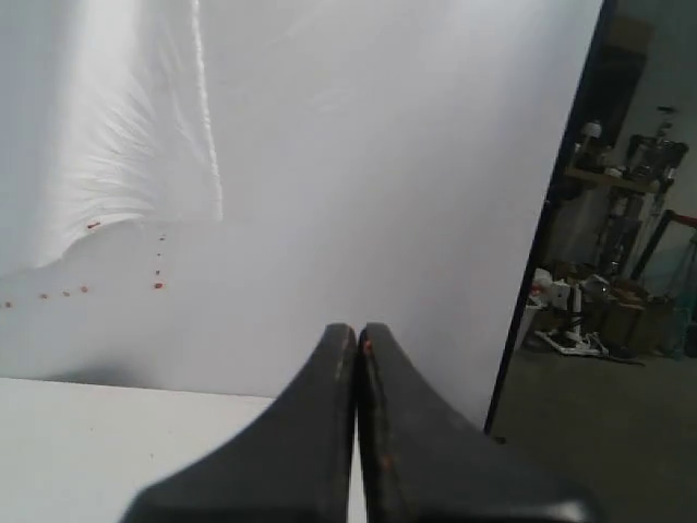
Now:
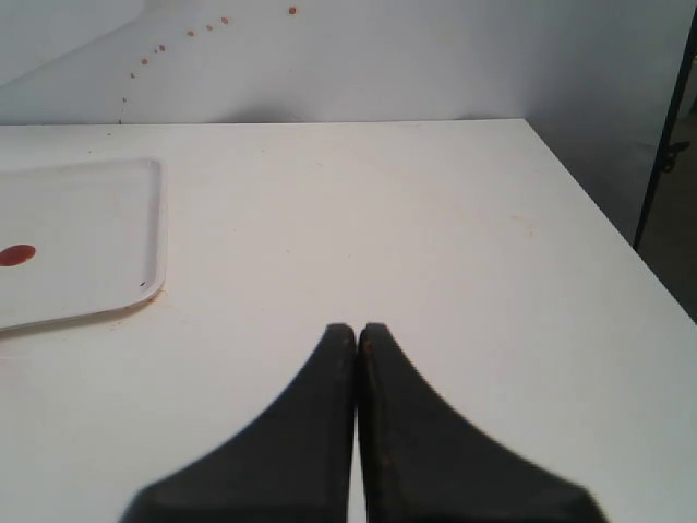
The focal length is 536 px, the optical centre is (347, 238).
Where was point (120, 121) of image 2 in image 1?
out of view
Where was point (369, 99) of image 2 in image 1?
[219, 373]
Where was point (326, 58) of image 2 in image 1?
[183, 332]
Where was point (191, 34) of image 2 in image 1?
[44, 297]
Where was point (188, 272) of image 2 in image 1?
out of view
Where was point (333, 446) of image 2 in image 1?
on the gripper
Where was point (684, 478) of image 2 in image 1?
out of view
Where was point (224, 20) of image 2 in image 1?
[84, 288]
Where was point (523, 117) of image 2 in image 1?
hidden
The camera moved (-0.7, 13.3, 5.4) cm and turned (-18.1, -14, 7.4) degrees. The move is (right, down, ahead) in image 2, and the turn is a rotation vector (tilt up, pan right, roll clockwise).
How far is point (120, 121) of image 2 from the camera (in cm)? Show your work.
Same point in image 1: out of view, so can't triangulate
Estimated depth ≈ 70.6 cm
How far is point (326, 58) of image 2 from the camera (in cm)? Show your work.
Same point in image 1: (183, 332)
Lens distortion: small
Without the rotation = (183, 332) rotated by (18.1, 14, -7.4) degrees = (322, 172)
Disparity in y = 172 - 58 = 114 px
Pixels from centre = 172 - 238 = -66 px
Depth = (focal length * move down - pixels from centre * move ahead) / disparity = (536 * 13.3 - (-66) * 5.4) / 114 = (7128.8 - (-356.4)) / 114 = 7485.2 / 114 = 65.7 cm
